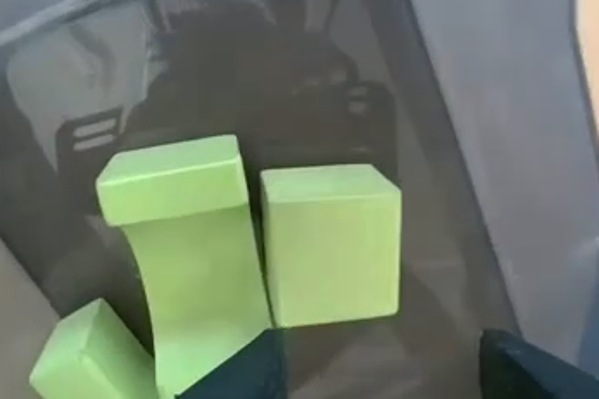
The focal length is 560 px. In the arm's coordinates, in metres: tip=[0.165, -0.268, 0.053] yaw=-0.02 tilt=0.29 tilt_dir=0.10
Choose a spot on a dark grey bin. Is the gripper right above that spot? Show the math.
Dark grey bin: pixel (9, 151)
Going straight down, the gripper lands at: (338, 310)
Gap right in the image ~ -0.072 m
Gap up in the image ~ 0.036 m
Image right, in the arm's axes = (cos(yaw), sin(yaw)) = (cos(-0.02), sin(-0.02)) = (1.000, -0.020)
Image up, in the arm's axes = (-sin(yaw), cos(yaw)) = (0.020, 1.000)
Move = gap right * image right + gap up * image up = -0.072 * (1.000, -0.020) + 0.036 * (0.020, 1.000) = (-0.071, 0.037) m
New position = tip + move = (0.165, -0.268) + (-0.071, 0.037) = (0.094, -0.231) m
Distance to move = sqrt((-0.071)**2 + 0.037**2) = 0.080 m
Lined up (within 0.02 m)? 0.080 >= 0.02, so no
